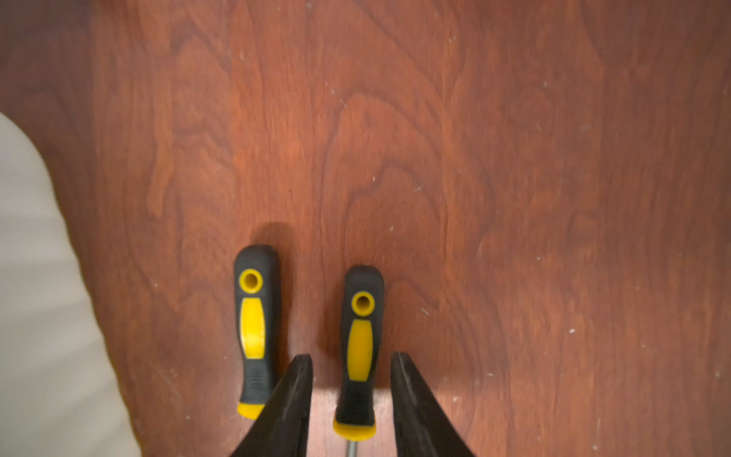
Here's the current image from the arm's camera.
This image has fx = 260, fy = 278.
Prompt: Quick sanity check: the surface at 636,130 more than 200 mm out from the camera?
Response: no

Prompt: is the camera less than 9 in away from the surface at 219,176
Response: yes

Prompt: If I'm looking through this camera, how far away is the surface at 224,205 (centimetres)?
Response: 10.4 cm

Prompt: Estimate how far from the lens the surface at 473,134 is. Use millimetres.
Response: 103 mm

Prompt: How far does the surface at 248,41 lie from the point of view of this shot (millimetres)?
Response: 102 mm

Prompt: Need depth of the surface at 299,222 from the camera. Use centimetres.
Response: 10.4 cm

